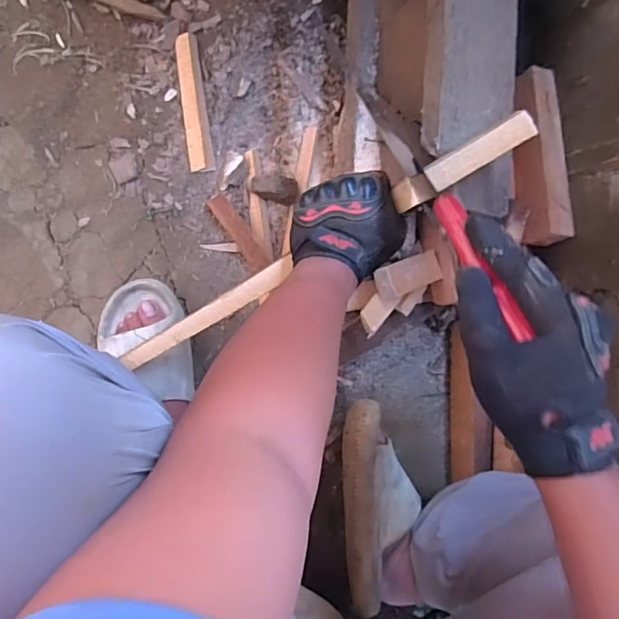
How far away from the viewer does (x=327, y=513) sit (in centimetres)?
79.4

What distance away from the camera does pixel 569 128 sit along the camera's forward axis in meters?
0.755

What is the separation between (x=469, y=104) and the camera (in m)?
0.572

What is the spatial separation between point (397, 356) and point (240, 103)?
0.428 metres

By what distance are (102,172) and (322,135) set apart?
0.312 meters

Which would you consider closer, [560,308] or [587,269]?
[560,308]

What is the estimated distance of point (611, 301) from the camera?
68.2 cm

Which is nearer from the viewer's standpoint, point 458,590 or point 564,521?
point 564,521

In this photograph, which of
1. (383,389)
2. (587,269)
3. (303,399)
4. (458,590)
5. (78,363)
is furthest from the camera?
(383,389)

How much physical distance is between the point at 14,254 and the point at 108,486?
53.9 cm

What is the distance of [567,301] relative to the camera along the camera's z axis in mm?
358

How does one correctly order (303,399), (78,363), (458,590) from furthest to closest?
(458,590)
(303,399)
(78,363)

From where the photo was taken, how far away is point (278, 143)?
742 mm

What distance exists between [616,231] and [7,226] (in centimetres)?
76.2

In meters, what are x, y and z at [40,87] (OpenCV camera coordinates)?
(-0.357, -0.294, 0.661)

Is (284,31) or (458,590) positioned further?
(284,31)

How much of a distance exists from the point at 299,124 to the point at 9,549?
67.4cm

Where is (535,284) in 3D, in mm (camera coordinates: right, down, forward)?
(148, -16, 368)

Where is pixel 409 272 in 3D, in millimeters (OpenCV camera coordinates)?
(124, -47, 683)

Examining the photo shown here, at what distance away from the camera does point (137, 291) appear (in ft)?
2.193

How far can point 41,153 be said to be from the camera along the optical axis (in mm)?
660

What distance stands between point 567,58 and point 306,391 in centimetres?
66.4

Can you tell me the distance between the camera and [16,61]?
65.4 centimetres
